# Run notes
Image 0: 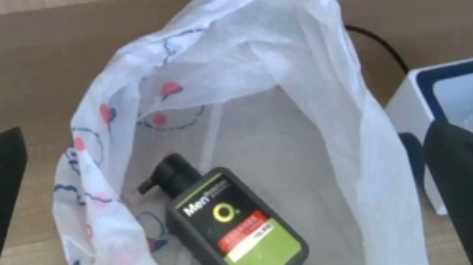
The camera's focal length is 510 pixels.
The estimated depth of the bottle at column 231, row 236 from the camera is 36 cm.
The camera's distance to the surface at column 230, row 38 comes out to 44 cm.
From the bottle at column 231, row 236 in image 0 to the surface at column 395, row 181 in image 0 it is 11 cm.
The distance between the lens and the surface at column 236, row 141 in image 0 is 45 cm.
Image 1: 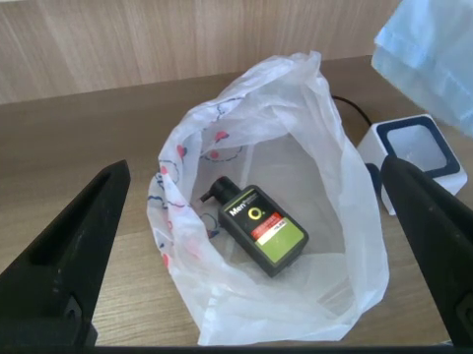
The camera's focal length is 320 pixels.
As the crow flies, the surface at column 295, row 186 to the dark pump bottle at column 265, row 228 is 10 cm.
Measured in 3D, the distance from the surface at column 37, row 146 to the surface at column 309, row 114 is 38 cm.
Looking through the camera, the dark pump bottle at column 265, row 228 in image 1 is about 37 cm away.
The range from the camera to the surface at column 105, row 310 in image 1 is 35 cm.
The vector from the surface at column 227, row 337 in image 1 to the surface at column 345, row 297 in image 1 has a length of 16 cm.
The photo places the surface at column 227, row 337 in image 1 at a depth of 27 cm.
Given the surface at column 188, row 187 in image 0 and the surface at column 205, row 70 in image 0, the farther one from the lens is the surface at column 205, row 70 in image 0.
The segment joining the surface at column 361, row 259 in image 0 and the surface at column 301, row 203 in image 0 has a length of 6 cm.
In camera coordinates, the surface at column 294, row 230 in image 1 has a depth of 37 cm.
